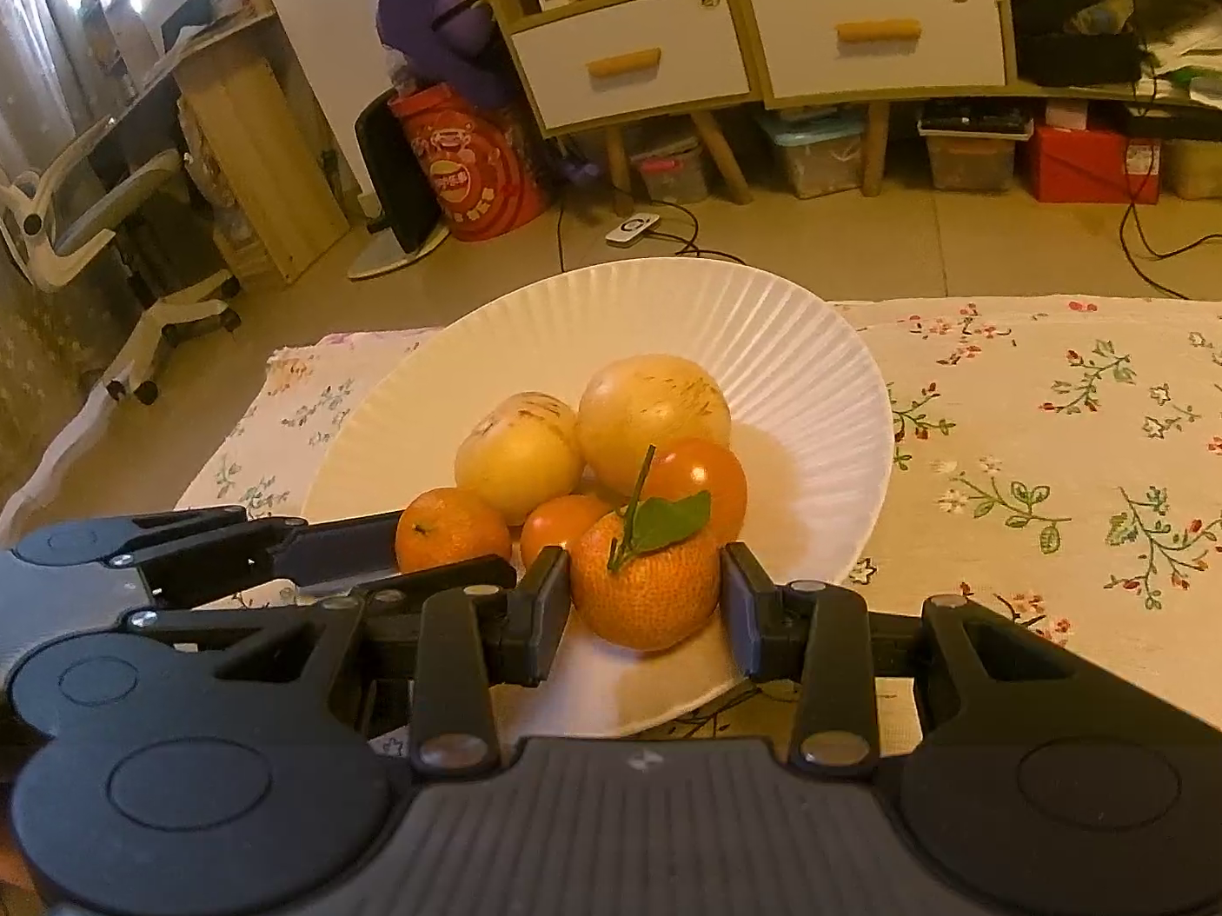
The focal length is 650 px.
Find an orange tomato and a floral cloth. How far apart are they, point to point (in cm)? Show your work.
Orange tomato: pixel (554, 525), depth ≈ 19.0 cm
Floral cloth: pixel (1119, 474), depth ≈ 17.5 cm
Difference in the image plane ≈ 18.9 cm
Depth difference = 19.0 − 17.5 = 1.5 cm
Total distance = √(difference in the image plane² + depth difference²) = √(18.9² + 1.5²) = 19.0 cm
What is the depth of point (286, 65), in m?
1.377
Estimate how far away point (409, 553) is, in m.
0.182
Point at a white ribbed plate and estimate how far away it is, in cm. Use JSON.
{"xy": [800, 380], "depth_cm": 21.7}
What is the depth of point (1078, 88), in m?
0.688
